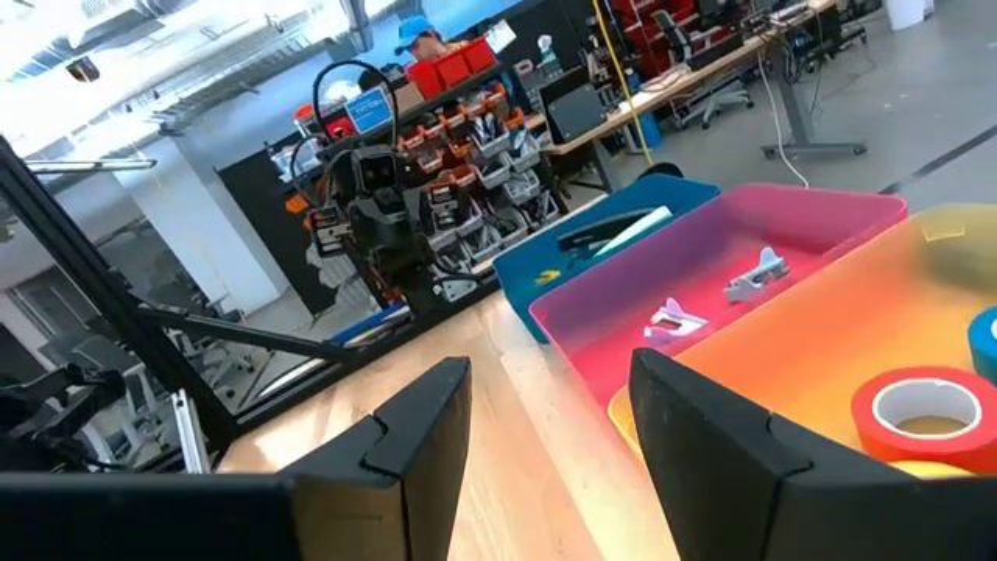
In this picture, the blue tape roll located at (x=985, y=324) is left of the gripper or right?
Right
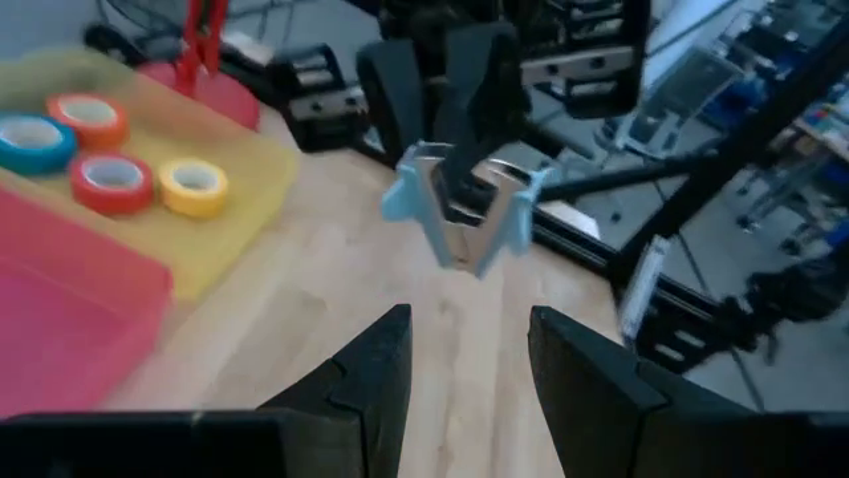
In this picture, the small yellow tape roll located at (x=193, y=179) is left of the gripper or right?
Left
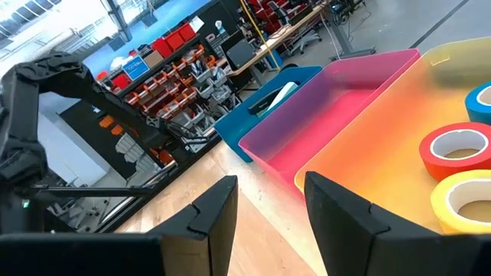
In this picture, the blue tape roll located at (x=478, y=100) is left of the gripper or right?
Right
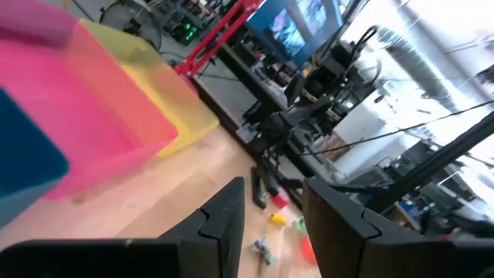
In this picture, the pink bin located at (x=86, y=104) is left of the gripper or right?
Left
